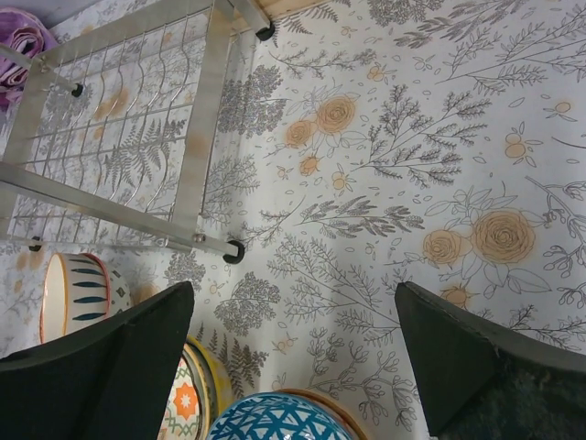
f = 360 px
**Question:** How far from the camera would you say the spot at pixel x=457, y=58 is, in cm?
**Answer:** 29.5 centimeters

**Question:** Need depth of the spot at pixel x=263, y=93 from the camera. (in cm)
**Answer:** 38.8 centimeters

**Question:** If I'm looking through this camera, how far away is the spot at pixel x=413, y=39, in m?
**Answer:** 0.318 meters

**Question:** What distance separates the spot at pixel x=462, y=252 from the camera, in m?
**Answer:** 0.261 meters

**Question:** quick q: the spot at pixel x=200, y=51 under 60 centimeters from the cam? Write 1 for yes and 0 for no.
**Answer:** 1

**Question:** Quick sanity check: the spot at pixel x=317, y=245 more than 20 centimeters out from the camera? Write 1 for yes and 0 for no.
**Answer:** 1

